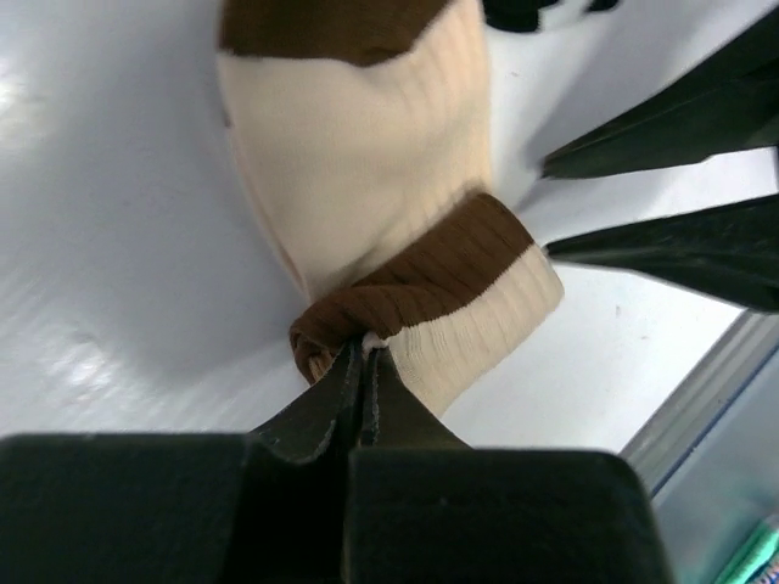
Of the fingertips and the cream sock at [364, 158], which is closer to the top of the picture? The cream sock at [364, 158].
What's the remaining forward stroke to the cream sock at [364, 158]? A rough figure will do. 3 centimetres.
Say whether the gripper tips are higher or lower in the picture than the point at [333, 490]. Higher.
